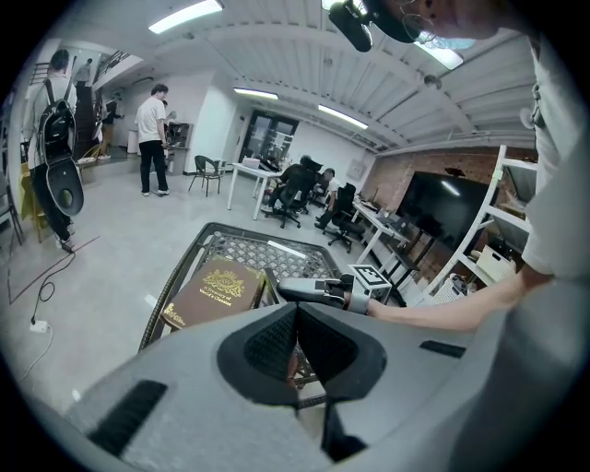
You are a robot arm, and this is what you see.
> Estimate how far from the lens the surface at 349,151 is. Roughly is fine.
4.2m
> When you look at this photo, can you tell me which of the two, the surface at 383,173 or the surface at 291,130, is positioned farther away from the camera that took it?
The surface at 291,130
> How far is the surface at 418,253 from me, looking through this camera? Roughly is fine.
1.7m
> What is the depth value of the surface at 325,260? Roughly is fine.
0.7m
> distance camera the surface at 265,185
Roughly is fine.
1.9m
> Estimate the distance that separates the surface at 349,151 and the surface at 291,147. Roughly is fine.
2.0m
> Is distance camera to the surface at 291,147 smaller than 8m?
Yes
